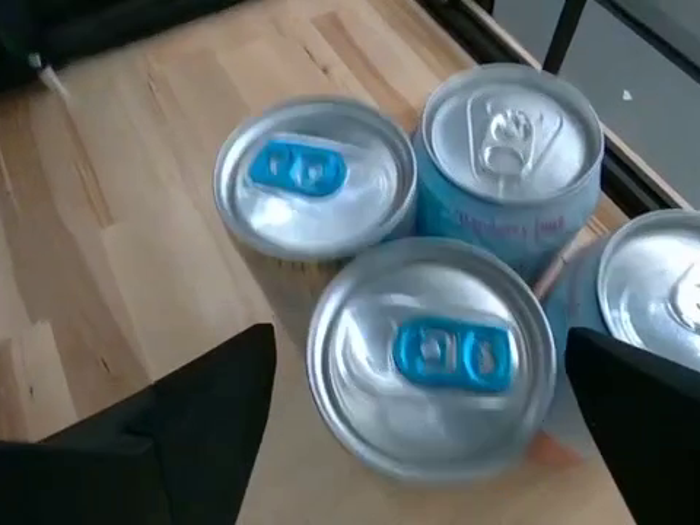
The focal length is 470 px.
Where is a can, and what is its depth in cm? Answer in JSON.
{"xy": [432, 358], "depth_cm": 9.9}
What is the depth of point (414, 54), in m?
0.40
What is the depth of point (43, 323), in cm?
29.0
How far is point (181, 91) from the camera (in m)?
0.38
